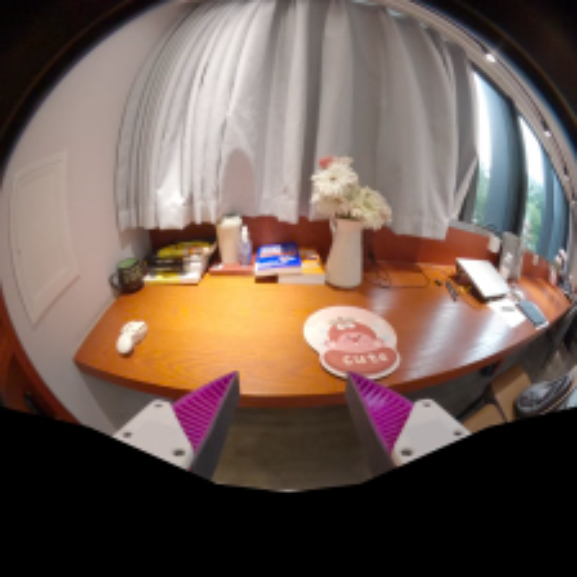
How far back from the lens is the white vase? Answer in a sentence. I'd say 65.7 centimetres.
